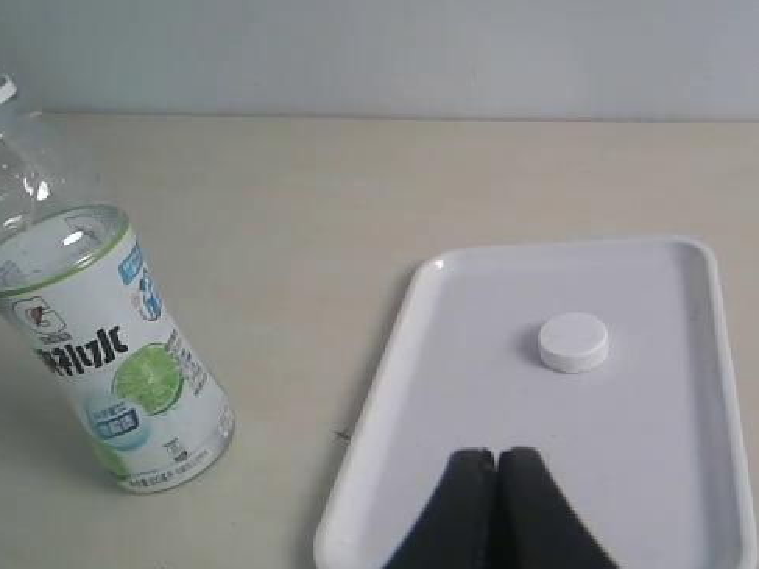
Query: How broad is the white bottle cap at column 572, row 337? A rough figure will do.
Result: 4cm, roughly.
